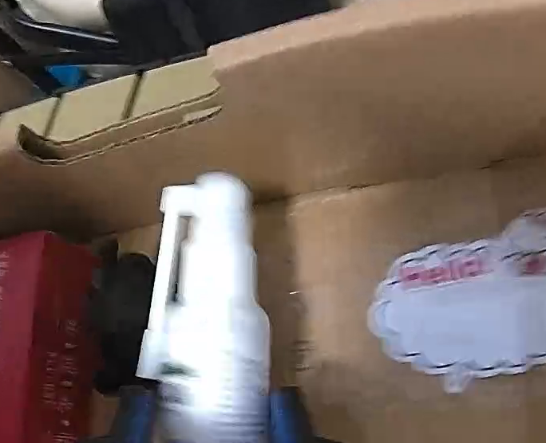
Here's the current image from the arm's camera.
At which pixel can you see a white spray bottle, and how far away, in centimeters? Answer: (x=212, y=338), 12.1 centimetres
Compared with the open cardboard box @ (x=459, y=52), is the point at (x=323, y=290) farther from the camera? Write 1 for yes and 0 for no. Answer: 1
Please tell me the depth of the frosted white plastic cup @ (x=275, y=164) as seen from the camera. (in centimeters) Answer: not in this picture
